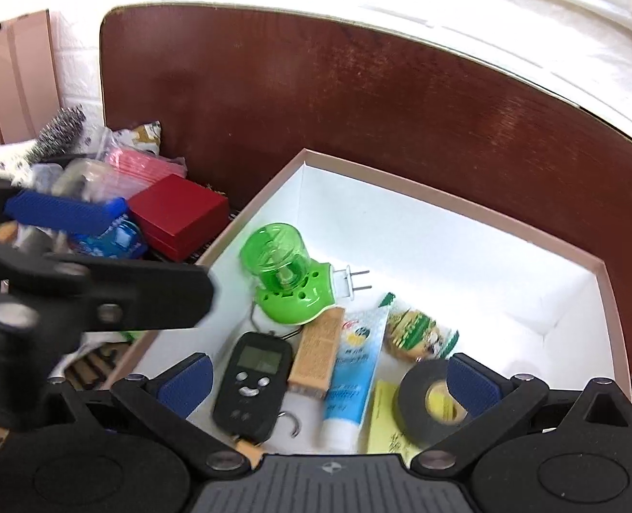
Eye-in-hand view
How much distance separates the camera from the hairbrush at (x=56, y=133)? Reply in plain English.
281 mm, roughly.
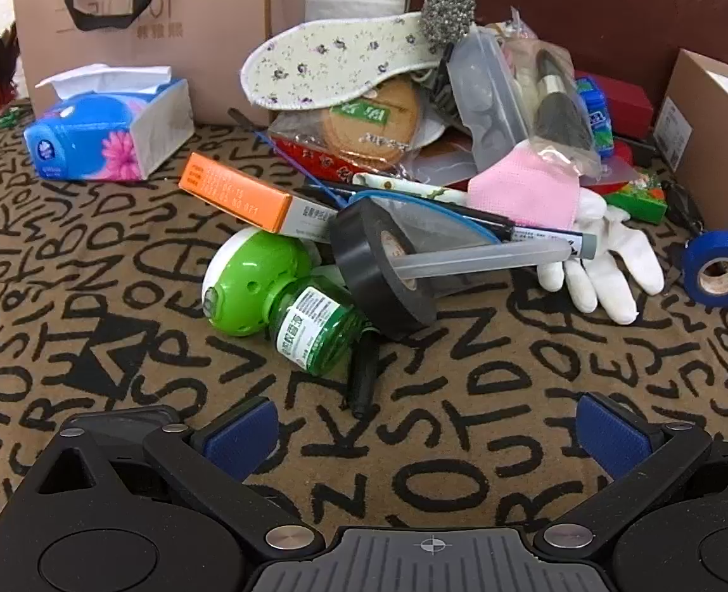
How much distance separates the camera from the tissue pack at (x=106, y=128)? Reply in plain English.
325 mm, roughly.
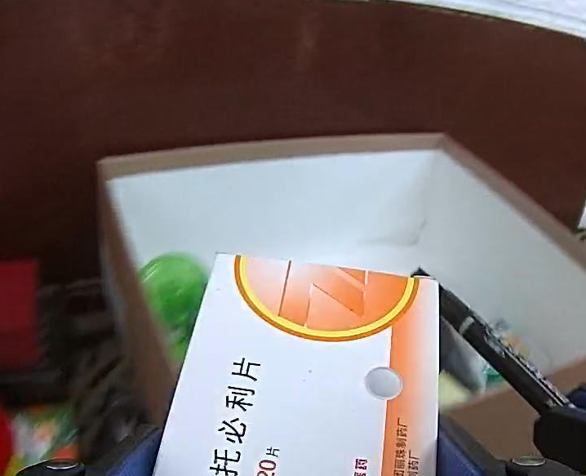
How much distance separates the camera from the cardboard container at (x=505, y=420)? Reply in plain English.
297 mm, roughly.
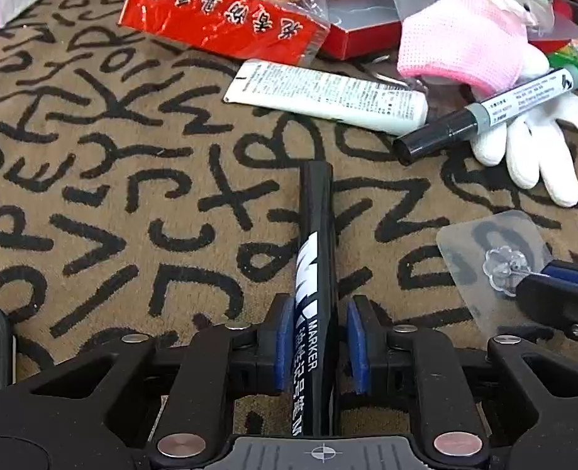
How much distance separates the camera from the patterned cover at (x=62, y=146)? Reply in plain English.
204 mm, roughly.
